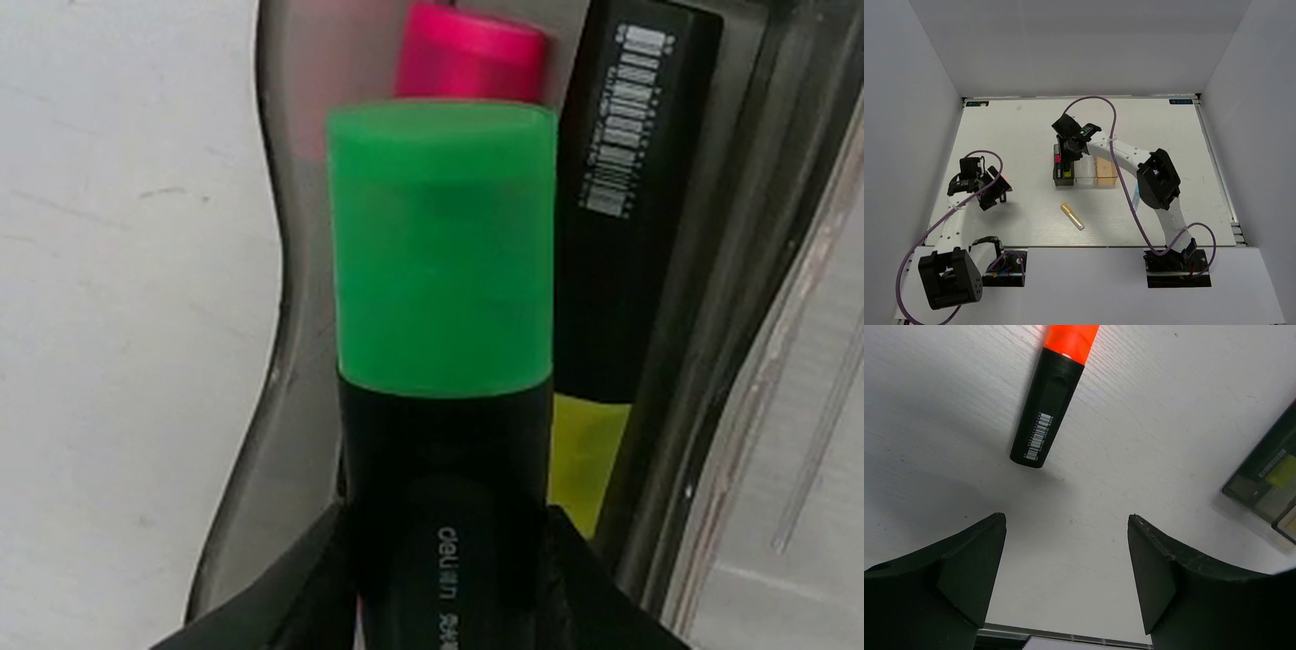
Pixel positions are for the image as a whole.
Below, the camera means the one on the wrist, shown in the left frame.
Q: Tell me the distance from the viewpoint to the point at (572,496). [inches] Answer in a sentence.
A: The range from the camera to the point at (572,496) is 8.0 in.
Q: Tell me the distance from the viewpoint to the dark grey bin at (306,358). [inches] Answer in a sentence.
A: The range from the camera to the dark grey bin at (306,358) is 7.5 in.
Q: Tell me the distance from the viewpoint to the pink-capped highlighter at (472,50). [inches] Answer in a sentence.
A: The range from the camera to the pink-capped highlighter at (472,50) is 7.2 in.
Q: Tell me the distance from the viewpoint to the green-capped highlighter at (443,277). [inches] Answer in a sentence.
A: The range from the camera to the green-capped highlighter at (443,277) is 4.6 in.
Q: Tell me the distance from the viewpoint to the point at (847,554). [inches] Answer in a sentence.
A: The range from the camera to the point at (847,554) is 8.2 in.
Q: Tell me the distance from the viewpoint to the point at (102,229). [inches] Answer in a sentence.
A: The range from the camera to the point at (102,229) is 9.3 in.
